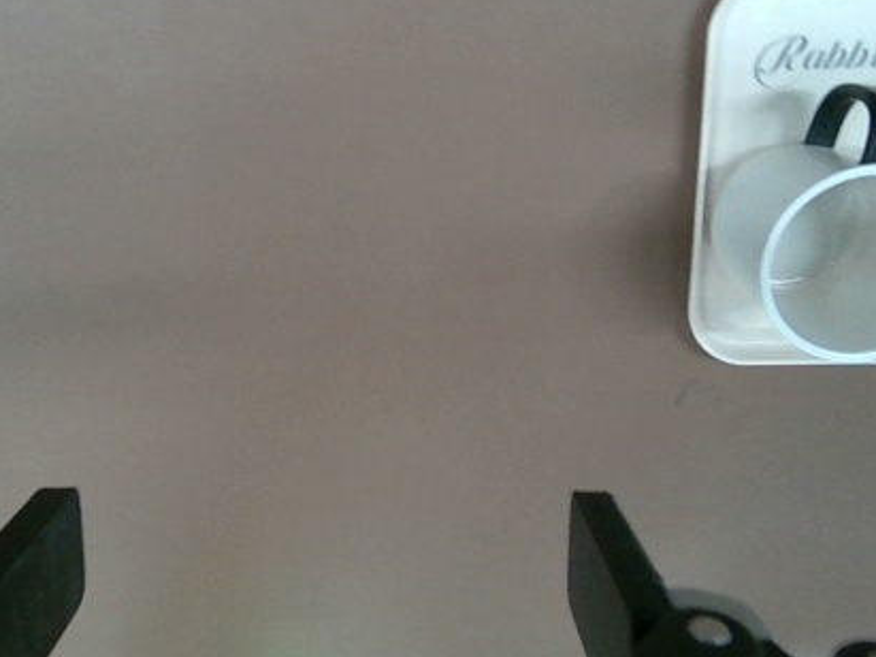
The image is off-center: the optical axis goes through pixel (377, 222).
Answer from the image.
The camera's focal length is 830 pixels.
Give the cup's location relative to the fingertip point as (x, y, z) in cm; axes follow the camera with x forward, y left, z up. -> (29.2, -27.6, 4.6)
